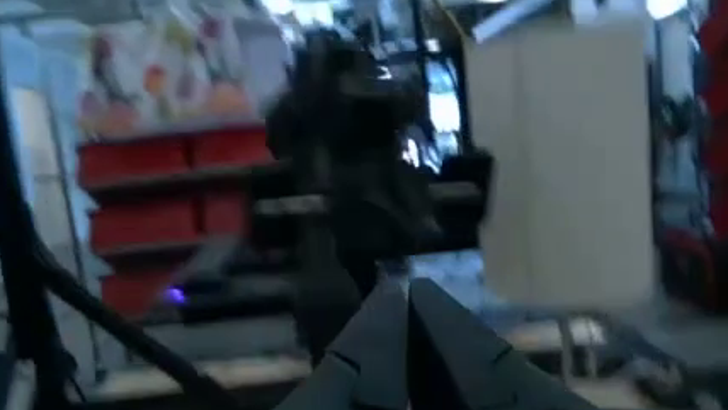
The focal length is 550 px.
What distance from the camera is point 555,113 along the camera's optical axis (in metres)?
0.47

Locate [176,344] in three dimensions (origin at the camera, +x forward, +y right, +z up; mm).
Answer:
(962, -333, -247)

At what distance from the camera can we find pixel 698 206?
320.7 cm

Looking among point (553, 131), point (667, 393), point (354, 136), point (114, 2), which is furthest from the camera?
point (114, 2)

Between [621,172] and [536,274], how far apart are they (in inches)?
4.40

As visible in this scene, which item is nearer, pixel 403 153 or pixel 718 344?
pixel 403 153

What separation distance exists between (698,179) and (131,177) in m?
3.05

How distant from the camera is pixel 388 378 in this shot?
7.0cm

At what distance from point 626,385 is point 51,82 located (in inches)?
112.71

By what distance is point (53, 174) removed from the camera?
2871 millimetres

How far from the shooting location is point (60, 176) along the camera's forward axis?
2.83 m

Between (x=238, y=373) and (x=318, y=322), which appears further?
(x=238, y=373)

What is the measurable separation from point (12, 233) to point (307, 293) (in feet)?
1.16

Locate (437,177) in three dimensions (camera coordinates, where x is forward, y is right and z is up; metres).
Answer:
(0.426, 0.056, 0.021)

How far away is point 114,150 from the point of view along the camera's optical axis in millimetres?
2543

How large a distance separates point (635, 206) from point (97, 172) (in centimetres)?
252.9

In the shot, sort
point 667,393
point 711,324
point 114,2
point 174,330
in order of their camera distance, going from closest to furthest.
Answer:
1. point 667,393
2. point 174,330
3. point 711,324
4. point 114,2

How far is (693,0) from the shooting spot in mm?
3127

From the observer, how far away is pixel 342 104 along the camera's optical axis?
39.1cm

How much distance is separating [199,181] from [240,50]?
2.082 ft

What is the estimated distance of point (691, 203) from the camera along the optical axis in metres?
3.42

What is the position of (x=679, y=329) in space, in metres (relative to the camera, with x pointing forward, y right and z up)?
(2.852, 1.589, -0.628)

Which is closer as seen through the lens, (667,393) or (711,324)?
(667,393)
